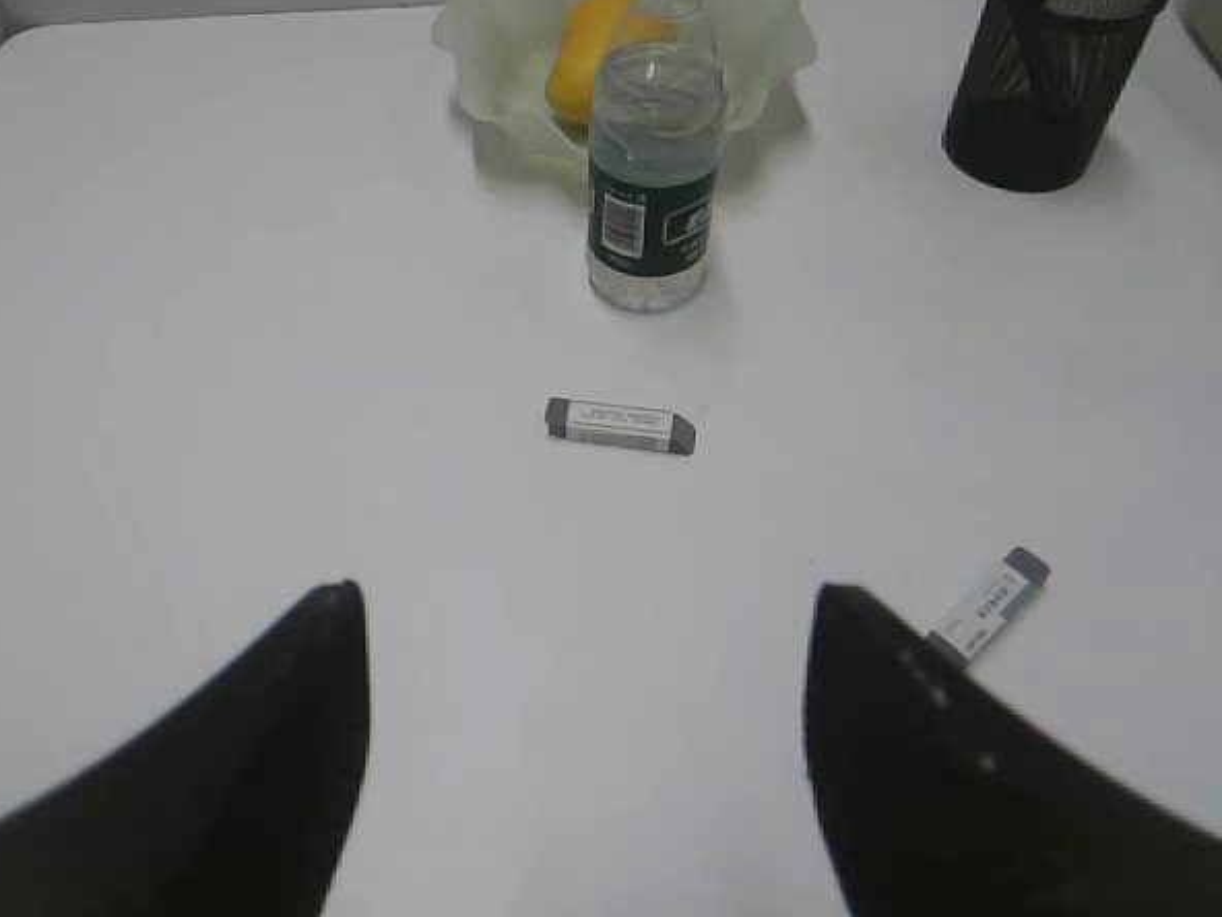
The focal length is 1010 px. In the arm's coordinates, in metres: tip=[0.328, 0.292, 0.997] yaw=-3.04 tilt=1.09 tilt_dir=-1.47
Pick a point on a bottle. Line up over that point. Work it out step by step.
Bottle: pixel (659, 100)
Spot straight below the gripper: below the picture
Error right in the picture: about 0.034 m
Error up in the picture: about 0.306 m
Picture right, in the arm's axes = (cos(yaw), sin(yaw)) = (cos(-3.04), sin(-3.04)) = (-0.995, -0.101)
Picture up, in the arm's axes = (-sin(yaw), cos(yaw)) = (0.101, -0.995)
Move = error right * picture right + error up * picture up = 0.034 * (-0.995, -0.101) + 0.306 * (0.101, -0.995) = (-0.003, -0.308) m
Goal = tip + move = (0.328, 0.292) + (-0.003, -0.308) = (0.325, -0.016) m
Length of the move = sqrt((-0.003)^2 + (-0.308)^2) = 0.308 m
Lined up to begin with (within 0.02 m)? 0.308 >= 0.02, so no
